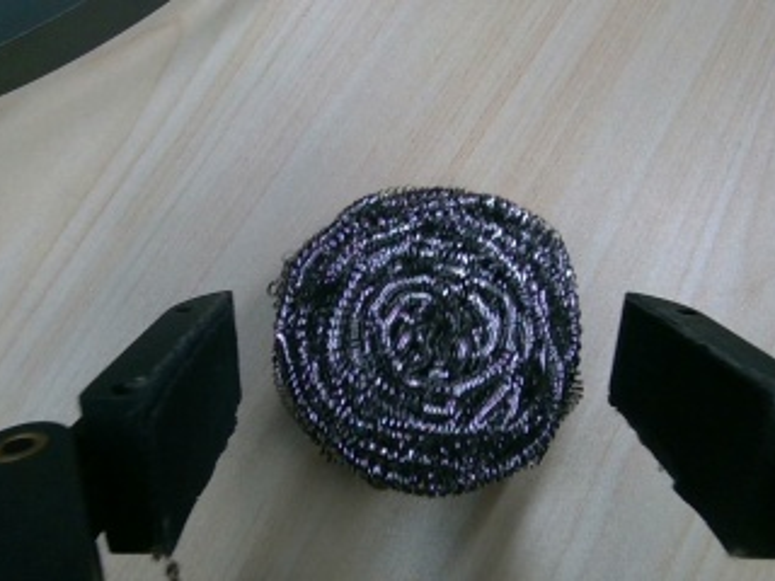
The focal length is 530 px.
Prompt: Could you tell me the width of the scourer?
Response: I'd put it at 2.1 inches.

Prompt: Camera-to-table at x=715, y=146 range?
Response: Maybe 5.6 inches.

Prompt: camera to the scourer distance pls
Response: I'd estimate 3.5 inches.

